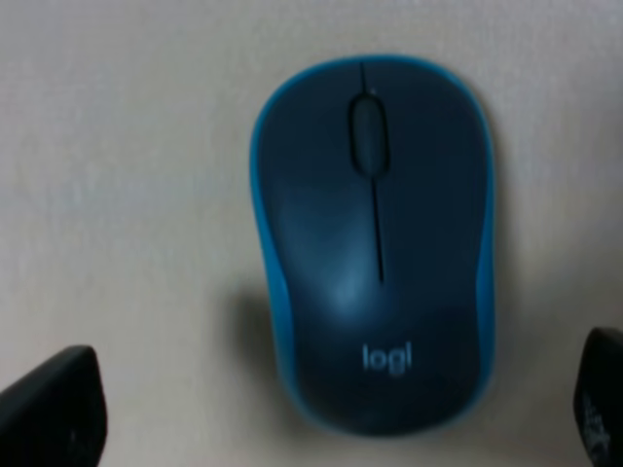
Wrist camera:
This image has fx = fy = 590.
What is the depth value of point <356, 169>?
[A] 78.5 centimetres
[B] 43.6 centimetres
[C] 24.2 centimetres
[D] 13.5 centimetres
D

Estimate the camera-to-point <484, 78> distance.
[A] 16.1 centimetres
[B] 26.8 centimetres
A

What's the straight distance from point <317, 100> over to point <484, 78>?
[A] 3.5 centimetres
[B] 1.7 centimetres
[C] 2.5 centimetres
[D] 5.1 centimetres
D

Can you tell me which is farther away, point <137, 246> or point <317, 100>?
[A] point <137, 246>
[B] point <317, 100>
A

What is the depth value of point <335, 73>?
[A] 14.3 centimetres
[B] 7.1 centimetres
A

